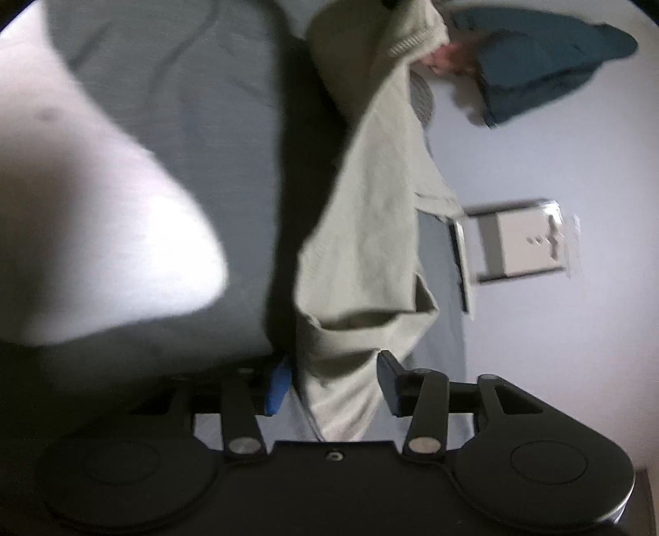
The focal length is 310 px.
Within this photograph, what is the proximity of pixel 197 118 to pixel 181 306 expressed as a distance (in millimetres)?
81

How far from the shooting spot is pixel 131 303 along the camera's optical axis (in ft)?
0.288

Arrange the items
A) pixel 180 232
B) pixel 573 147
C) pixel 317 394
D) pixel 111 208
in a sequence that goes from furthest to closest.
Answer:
pixel 573 147 > pixel 317 394 > pixel 180 232 > pixel 111 208

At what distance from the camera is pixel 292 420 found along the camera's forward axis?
14.1 cm

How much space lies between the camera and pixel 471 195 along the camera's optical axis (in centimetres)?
144.9

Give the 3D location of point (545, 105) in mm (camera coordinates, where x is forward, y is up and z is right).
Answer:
(1069, 910, 1047)

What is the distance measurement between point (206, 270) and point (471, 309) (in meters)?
1.253

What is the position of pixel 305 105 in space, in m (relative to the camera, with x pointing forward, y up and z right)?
(0.179, 0.122, -0.021)

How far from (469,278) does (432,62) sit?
0.989m

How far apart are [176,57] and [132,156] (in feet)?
0.181

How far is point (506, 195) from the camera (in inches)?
53.45

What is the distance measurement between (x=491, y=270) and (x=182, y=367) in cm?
163.6

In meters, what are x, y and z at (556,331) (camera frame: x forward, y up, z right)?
(1.410, -0.250, 1.249)

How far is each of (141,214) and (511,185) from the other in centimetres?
164.2

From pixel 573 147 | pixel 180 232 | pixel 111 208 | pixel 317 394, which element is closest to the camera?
pixel 111 208

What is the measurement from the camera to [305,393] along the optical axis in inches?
5.52

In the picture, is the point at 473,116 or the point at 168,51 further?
the point at 473,116

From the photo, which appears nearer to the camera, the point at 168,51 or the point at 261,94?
the point at 168,51

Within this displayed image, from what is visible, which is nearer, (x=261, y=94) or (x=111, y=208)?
(x=111, y=208)

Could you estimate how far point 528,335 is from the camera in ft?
4.935

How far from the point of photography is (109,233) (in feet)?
0.266

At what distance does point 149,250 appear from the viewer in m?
0.095

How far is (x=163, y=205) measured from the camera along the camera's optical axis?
100mm
